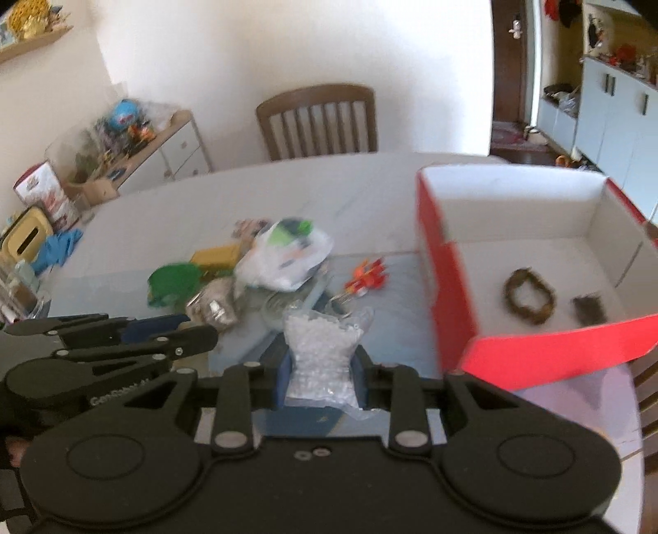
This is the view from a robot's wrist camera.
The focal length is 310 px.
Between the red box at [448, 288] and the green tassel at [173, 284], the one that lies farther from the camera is the green tassel.
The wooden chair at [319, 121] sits 109.8 cm from the camera.
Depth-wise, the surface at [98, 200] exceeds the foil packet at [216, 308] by 42.0 cm.
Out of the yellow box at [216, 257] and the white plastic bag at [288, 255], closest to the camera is the white plastic bag.
